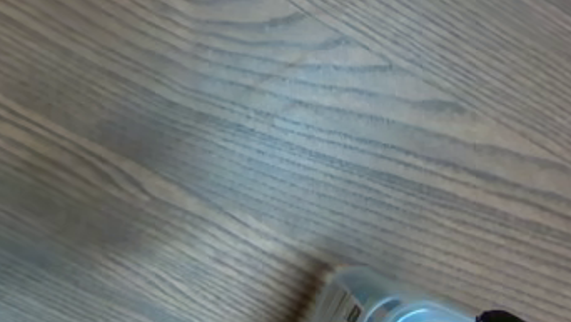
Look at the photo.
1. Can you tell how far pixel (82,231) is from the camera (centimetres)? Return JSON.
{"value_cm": 29.8}
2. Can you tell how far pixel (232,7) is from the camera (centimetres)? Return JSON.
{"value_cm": 30.6}
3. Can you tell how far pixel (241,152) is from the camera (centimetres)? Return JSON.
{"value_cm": 31.6}
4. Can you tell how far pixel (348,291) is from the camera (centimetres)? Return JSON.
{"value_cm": 30.3}
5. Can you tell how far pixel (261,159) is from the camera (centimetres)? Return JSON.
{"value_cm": 31.9}
